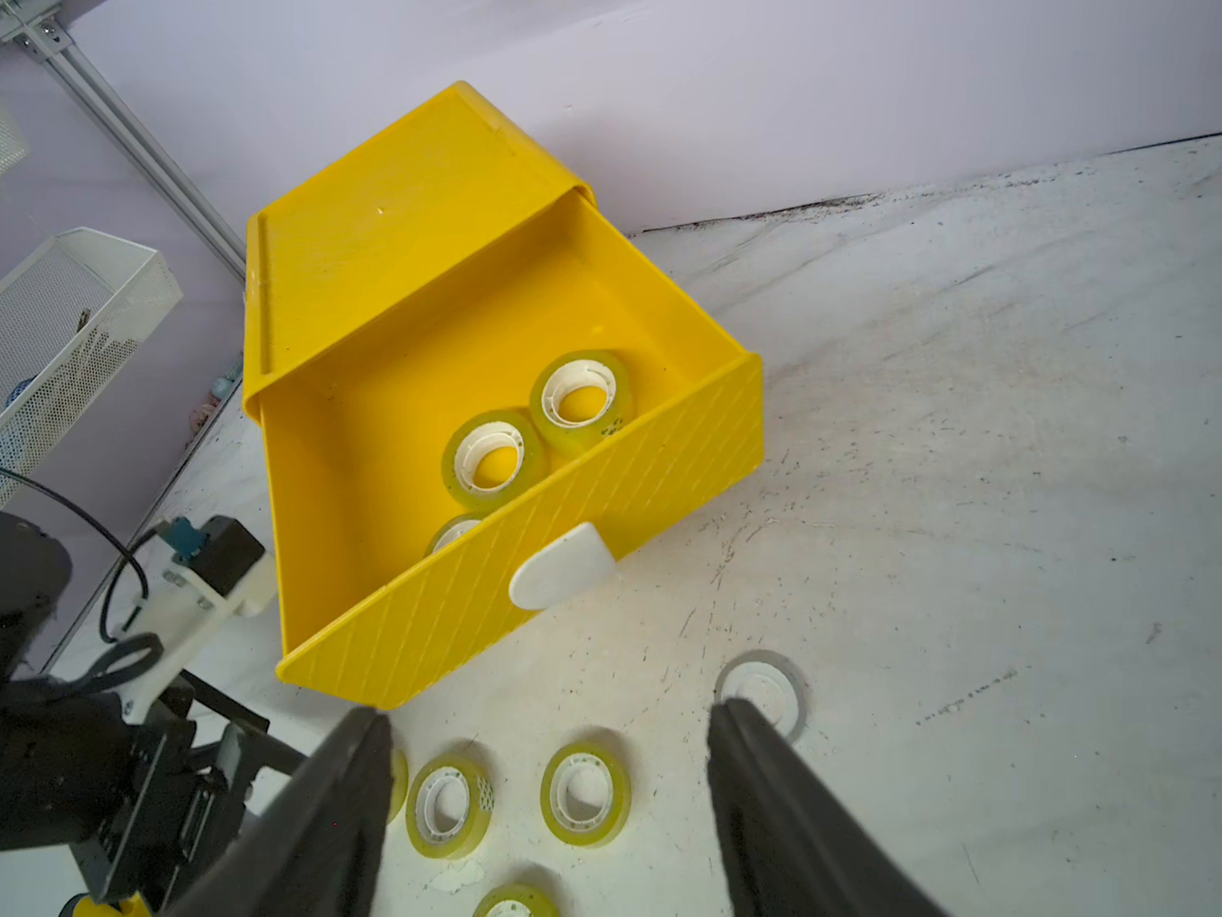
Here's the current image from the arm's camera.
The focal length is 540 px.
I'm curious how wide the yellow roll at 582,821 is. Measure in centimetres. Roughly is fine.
5 centimetres
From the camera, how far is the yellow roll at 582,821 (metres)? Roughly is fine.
0.30 metres
